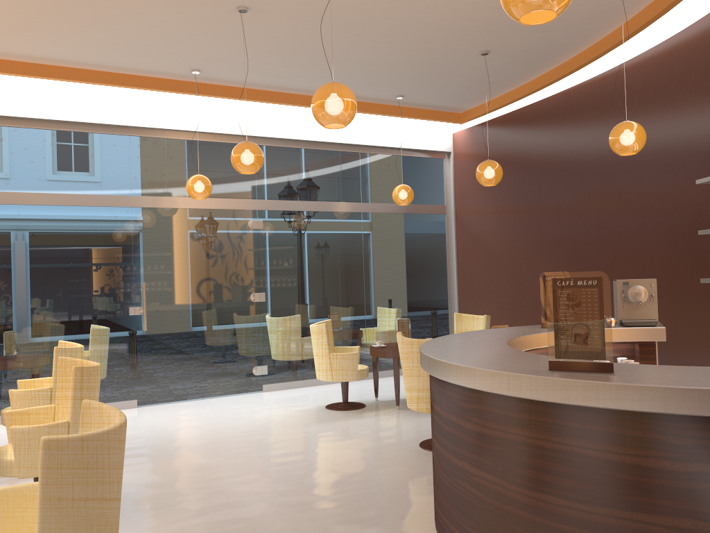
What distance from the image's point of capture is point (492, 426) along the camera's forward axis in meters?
2.75

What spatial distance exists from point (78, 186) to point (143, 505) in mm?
4515

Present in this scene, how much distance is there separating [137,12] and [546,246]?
219 inches

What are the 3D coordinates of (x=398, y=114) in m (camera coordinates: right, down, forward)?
(0.63, -2.21, 8.96)

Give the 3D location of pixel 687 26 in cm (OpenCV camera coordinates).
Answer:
(327, -236, 605)

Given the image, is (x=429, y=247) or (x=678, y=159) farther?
(x=429, y=247)

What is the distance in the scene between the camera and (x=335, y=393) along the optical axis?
8121mm

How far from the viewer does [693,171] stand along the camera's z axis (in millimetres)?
5842

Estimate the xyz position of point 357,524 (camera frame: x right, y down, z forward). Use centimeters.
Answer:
(1, 159, 380)

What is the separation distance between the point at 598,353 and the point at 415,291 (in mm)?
7100

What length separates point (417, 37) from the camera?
6.42 m

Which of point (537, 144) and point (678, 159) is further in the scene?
point (537, 144)

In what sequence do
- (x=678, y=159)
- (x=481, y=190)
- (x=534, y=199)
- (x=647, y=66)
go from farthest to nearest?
(x=481, y=190) → (x=534, y=199) → (x=647, y=66) → (x=678, y=159)

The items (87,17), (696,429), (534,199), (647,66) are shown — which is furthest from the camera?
(534,199)

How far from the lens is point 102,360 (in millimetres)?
7480

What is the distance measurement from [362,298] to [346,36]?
4035 millimetres

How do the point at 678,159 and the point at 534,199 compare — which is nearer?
the point at 678,159

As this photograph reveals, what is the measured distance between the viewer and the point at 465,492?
2.95 metres

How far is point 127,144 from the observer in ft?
25.2

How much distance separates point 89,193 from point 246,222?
1995mm

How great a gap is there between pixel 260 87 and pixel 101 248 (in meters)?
2.82

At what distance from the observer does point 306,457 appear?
17.3 feet

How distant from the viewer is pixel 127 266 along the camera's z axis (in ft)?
25.1
